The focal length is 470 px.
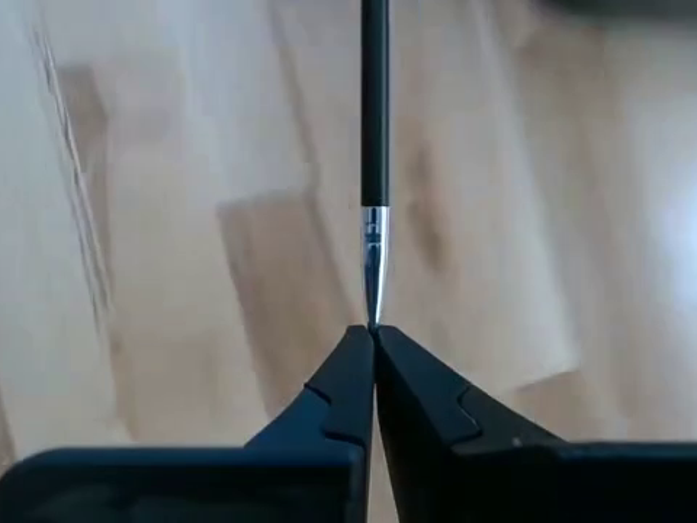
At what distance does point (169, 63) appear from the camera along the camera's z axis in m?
0.171

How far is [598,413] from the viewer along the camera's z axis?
0.202m

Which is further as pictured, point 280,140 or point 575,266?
point 575,266

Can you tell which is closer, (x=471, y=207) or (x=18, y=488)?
(x=18, y=488)

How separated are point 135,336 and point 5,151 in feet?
0.258

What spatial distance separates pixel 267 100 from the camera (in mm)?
178

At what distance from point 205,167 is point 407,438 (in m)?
0.131

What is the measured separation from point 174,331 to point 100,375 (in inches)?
1.15

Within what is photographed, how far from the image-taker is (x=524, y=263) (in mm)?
197

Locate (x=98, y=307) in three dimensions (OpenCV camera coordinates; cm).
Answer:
(-8.9, 1.6, 16.3)

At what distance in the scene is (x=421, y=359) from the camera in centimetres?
8.4

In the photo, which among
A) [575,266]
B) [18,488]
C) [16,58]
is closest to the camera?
[18,488]

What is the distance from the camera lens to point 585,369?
20.1cm

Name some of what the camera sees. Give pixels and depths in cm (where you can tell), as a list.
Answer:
- thin dark-handled paintbrush [373, 116]
- light wooden tabletop [79, 218]: 16.3 cm

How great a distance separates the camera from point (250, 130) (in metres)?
0.176

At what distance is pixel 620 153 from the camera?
0.209 meters

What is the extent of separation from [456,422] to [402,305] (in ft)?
0.405

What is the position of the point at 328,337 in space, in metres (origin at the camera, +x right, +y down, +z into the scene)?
(-0.008, 0.029, 0.179)
